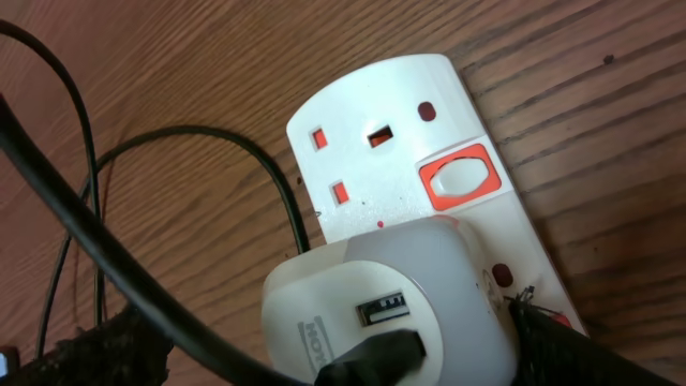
<question>Before grasping the red switch located at [461, 179], does the gripper need to go left?</question>
<answer>no</answer>
<question>In image terms, is the white adapter located at [450, 272] left of the end effector?</question>
<answer>no</answer>
<question>Where in the image do you see a black plug, and how far from the camera (in mm)?</question>
<answer>[374, 359], 66mm</answer>
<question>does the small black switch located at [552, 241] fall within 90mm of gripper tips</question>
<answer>small black switch not visible</answer>
